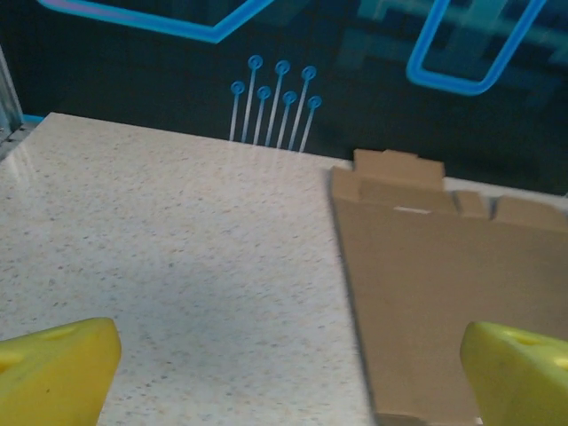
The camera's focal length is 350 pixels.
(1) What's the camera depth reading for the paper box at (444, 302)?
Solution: It's about 0.385 m away.
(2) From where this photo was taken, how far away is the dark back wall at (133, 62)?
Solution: That's 0.452 m.
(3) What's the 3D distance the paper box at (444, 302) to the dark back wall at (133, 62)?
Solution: Looks like 0.487 m.
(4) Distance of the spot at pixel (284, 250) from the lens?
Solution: About 0.393 m from the camera.
